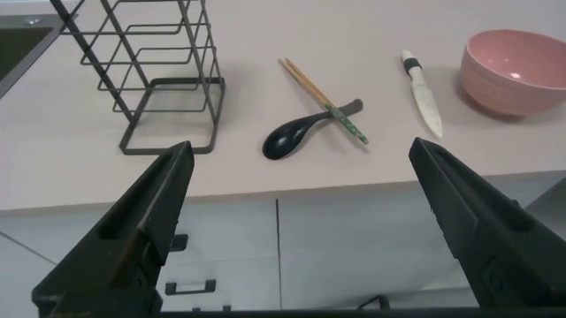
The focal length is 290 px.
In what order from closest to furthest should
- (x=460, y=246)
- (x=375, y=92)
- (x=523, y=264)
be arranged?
(x=523, y=264) < (x=460, y=246) < (x=375, y=92)

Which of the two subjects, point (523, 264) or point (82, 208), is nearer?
point (523, 264)

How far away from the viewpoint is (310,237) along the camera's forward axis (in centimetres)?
47.1

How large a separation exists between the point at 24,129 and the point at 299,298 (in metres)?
0.723

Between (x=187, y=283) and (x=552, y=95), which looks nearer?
(x=552, y=95)

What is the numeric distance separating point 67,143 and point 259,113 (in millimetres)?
254

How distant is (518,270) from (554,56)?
1.670ft

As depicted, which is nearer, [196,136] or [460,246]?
[460,246]

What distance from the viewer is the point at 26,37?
0.570m

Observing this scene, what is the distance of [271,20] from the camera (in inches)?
24.66

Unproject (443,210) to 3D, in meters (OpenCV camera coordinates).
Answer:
(0.057, 0.016, 0.101)

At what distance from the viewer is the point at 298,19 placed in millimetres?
633

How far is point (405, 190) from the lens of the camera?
0.345 metres

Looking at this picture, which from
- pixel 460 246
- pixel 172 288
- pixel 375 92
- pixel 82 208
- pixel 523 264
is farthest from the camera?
pixel 172 288

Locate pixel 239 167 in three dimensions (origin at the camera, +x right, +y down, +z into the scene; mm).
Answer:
(-51, 3, 345)

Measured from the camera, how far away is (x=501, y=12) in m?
0.693

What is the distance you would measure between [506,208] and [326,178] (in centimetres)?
25.3

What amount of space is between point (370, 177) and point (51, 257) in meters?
0.512

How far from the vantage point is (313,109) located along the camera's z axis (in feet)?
1.371

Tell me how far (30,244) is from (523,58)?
0.792 meters

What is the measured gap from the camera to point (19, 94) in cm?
44.0

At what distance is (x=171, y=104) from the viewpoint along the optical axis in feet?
1.371

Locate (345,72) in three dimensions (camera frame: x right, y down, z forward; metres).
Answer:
(0.108, -0.157, 0.488)
